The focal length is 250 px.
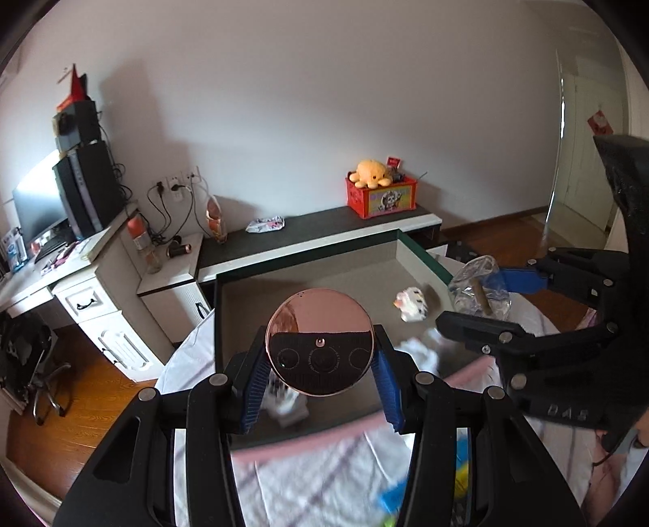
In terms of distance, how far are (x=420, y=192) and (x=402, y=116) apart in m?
0.50

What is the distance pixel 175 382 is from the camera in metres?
0.24

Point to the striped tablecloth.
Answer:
(304, 487)

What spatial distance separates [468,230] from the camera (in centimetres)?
175.9

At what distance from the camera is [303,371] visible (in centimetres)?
9.6

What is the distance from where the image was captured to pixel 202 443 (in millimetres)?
48

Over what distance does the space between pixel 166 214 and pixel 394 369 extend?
1287mm

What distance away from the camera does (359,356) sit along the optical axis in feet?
0.32

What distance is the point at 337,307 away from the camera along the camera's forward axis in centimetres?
10.4

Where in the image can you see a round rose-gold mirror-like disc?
(319, 341)

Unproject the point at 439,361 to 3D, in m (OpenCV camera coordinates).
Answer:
(0.109, 0.085, 0.195)

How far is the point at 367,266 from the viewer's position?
382 mm

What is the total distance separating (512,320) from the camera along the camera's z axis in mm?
259

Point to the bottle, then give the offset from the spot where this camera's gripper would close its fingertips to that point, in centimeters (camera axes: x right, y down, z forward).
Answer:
[479, 290], offset (9.6, -2.1, -0.4)

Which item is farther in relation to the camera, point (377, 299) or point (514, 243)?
point (514, 243)

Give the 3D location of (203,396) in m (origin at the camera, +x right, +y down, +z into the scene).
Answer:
(-0.037, 0.041, 0.066)

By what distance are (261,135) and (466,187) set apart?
1.44 metres

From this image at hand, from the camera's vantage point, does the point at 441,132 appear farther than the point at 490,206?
No

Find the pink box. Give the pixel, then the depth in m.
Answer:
[283,446], 0.154 m

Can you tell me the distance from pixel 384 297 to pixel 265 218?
104.1cm

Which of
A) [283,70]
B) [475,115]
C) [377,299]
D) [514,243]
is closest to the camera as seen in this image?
[377,299]
